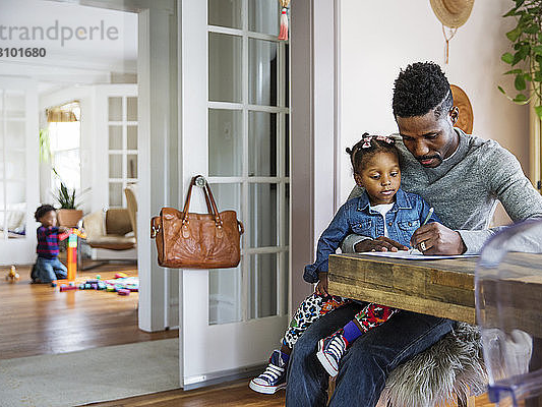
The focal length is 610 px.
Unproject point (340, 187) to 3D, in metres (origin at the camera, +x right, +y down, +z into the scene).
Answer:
(0.32, -0.07, 2.79)

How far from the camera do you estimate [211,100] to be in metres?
2.85

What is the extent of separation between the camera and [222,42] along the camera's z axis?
2.88 m

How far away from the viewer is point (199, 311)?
2.79m

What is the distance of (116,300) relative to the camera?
17.0ft

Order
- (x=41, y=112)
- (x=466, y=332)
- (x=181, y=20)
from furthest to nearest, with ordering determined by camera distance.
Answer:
(x=41, y=112) > (x=181, y=20) > (x=466, y=332)

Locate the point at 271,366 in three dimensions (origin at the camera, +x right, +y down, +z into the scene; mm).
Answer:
(0, 590, 2213)

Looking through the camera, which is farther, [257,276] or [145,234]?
[145,234]

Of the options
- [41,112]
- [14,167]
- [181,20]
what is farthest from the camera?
[41,112]

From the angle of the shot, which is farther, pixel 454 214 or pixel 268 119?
pixel 268 119

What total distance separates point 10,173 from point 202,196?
548cm

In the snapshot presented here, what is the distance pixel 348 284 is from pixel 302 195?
1.24 m

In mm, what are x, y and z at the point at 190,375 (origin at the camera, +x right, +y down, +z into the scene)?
(-362, 777, 2765)

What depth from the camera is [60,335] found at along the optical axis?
394cm

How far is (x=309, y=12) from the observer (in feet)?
8.99

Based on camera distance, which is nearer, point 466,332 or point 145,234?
point 466,332

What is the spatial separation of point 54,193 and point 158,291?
5.16 meters

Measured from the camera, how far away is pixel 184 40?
2.75m

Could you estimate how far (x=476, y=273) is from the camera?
90 centimetres

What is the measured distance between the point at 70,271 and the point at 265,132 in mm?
3750

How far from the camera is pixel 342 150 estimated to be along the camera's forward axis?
2.78m

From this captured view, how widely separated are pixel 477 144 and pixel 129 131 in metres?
6.53

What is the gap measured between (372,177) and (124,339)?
233cm
